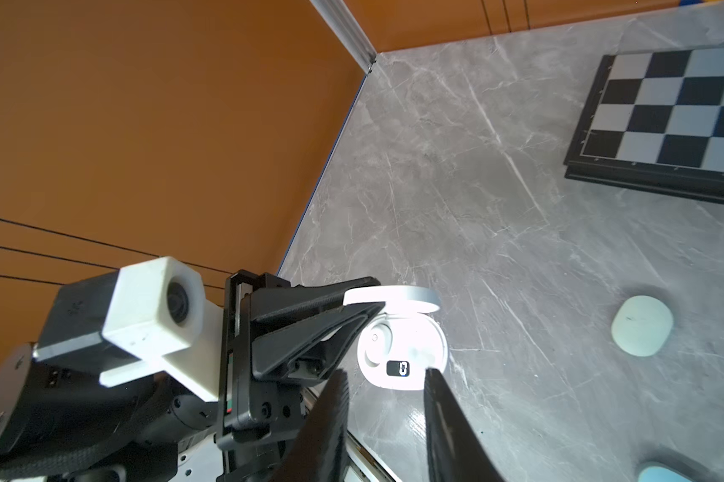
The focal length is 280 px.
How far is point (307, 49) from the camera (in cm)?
66.3
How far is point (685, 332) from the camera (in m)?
0.29
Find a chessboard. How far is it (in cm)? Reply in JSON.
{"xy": [688, 126], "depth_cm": 31.1}
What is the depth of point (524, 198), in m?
0.42
